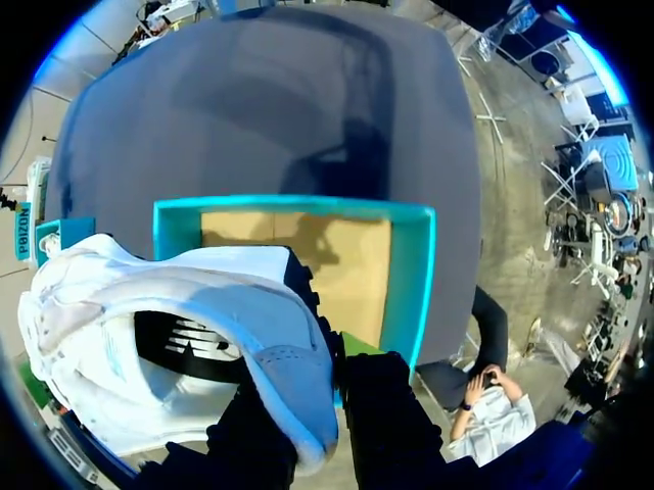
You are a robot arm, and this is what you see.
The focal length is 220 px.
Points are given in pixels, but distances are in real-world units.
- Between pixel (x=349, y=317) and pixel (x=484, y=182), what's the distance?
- It comes to 150.0cm.
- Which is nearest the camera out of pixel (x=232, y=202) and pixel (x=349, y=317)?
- The nearer one is pixel (x=232, y=202).
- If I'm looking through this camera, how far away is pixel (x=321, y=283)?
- About 38.7cm from the camera.
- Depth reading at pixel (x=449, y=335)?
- That's 42.7cm.
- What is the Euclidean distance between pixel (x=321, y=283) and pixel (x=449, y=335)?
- It's about 33.8cm.
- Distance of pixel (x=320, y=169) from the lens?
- Roughly 36.8cm.
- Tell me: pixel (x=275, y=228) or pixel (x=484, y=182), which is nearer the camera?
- Pixel (x=275, y=228) is the nearer one.
